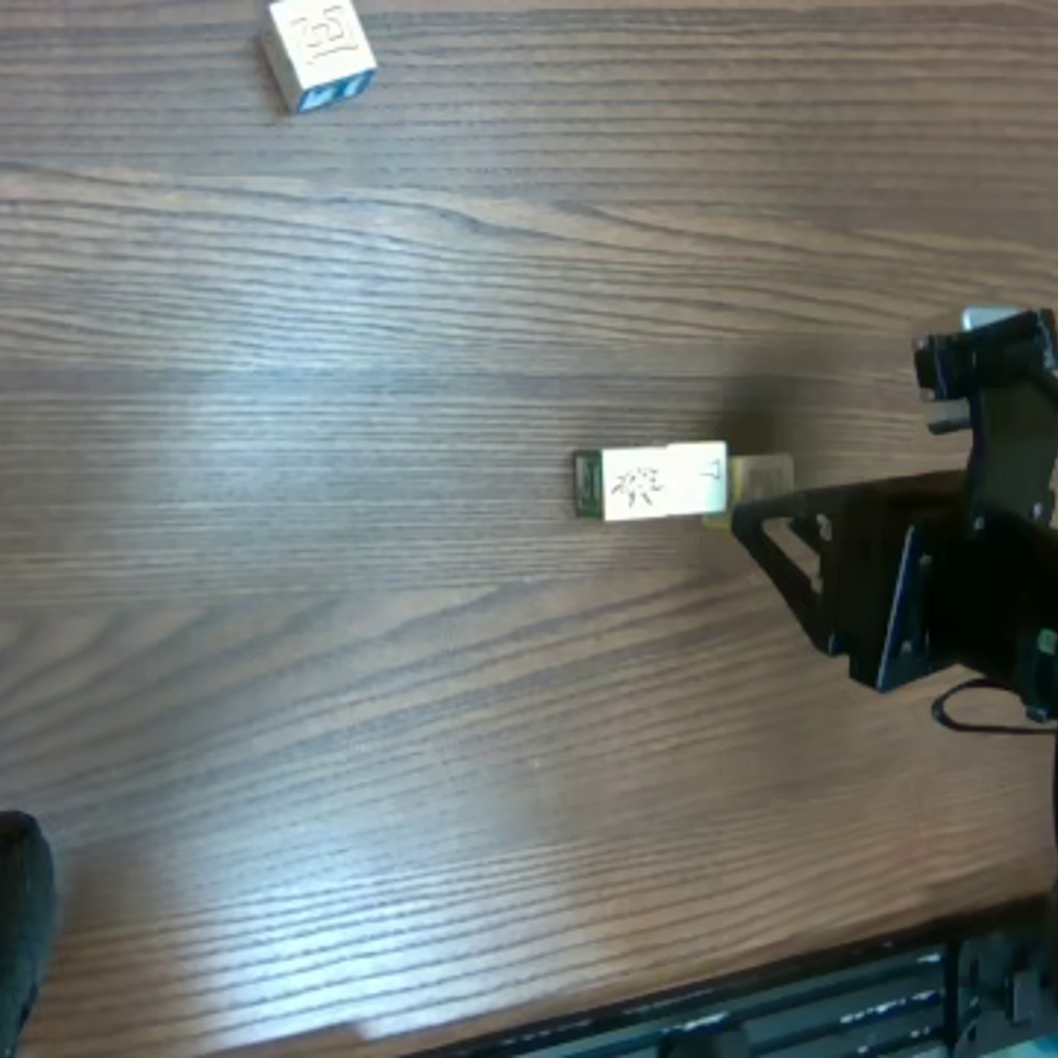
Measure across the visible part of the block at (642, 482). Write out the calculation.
Physical size ≈ 6.5 cm
Edge pixels: (578, 487), (727, 476)
Size in pixels = √((727 - 578)² + (487 - 476)²) = 149 px
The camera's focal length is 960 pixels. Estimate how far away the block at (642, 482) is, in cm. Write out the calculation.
Distance = focal length × physical size / size in pixels = 960 × 6.5 / 149 = 41.9 cm
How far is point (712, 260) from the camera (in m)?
0.44
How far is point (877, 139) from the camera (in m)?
0.47
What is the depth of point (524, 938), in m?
0.43
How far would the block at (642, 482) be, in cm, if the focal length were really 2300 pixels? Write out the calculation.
Distance = focal length × physical size / size in pixels = 2300 × 6.5 / 149 = 100.3 cm
